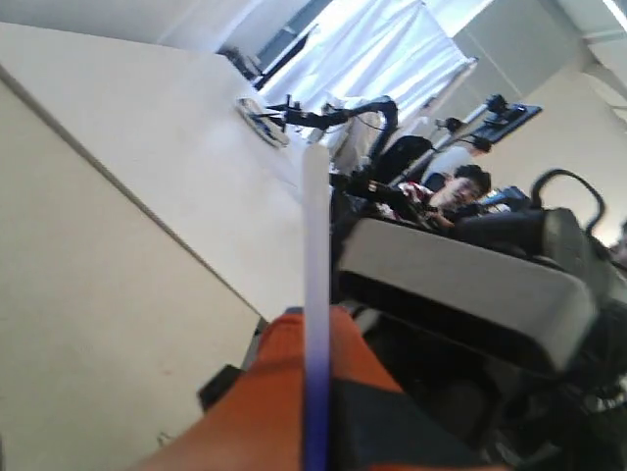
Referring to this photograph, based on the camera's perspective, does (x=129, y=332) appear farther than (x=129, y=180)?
No

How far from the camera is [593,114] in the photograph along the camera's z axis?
502.3 centimetres

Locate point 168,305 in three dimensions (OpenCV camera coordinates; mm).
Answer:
(-195, 124, 652)

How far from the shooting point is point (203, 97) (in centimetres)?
149.1

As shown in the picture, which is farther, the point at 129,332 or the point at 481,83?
the point at 481,83

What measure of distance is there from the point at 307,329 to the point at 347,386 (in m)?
0.01

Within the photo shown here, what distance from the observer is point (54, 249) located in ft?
1.86

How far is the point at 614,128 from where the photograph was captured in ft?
16.44

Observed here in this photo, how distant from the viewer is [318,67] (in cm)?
370.4

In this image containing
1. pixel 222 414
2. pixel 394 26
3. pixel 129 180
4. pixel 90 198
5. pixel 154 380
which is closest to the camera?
pixel 222 414

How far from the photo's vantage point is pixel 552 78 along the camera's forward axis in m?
5.09

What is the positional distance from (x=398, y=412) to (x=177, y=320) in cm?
61.4

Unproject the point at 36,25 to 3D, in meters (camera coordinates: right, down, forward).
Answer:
(-0.589, -0.401, 1.039)

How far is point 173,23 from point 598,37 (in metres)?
4.99

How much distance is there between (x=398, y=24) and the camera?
3.62 meters

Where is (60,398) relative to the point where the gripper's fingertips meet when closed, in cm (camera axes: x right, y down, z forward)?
(-23.1, 13.7, 32.4)

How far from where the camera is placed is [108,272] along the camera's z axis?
2.002 feet

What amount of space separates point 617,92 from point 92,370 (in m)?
5.78

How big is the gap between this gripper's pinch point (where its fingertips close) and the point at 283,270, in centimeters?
90.5

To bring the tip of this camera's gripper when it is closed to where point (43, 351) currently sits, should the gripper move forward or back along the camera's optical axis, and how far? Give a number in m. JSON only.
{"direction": "forward", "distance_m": 0.344}

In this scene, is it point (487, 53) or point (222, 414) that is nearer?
point (222, 414)

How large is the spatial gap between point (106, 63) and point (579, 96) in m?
5.17

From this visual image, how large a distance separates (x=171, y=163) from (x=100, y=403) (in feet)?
1.90

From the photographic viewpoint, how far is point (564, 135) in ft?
16.63

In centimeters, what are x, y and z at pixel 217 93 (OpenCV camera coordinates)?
(-32.9, -41.1, 166.3)

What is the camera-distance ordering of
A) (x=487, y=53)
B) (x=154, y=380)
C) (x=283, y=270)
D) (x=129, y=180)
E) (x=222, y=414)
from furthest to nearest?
(x=487, y=53) > (x=283, y=270) > (x=129, y=180) > (x=154, y=380) > (x=222, y=414)

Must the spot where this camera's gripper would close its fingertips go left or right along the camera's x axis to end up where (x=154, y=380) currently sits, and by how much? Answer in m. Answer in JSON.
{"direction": "left", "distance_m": 0.178}
